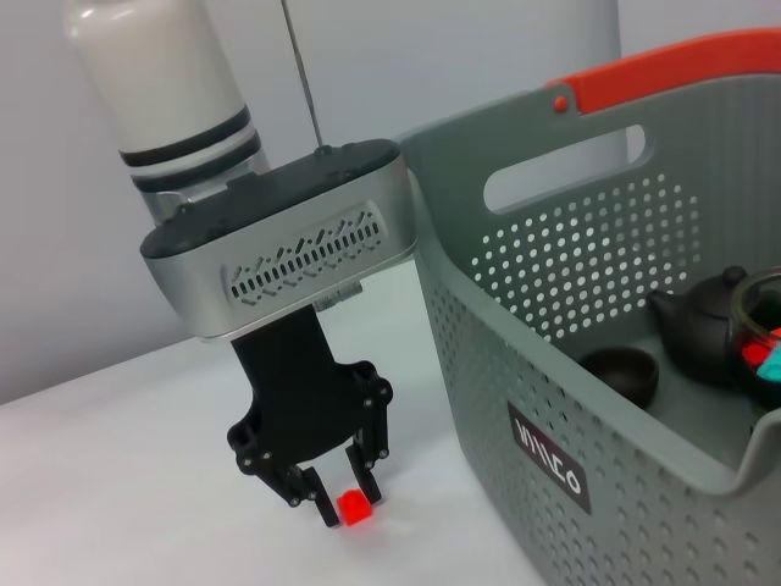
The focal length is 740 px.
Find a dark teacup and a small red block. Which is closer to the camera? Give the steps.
Dark teacup: at (621, 371), depth ≈ 46.4 cm
Small red block: at (354, 507), depth ≈ 41.8 cm
Comparison: 41.8 < 46.4
Closer: small red block
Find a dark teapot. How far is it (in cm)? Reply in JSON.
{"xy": [696, 336], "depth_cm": 44.5}
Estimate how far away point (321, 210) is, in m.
0.290
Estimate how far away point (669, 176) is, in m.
0.468
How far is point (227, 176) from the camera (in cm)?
31.3
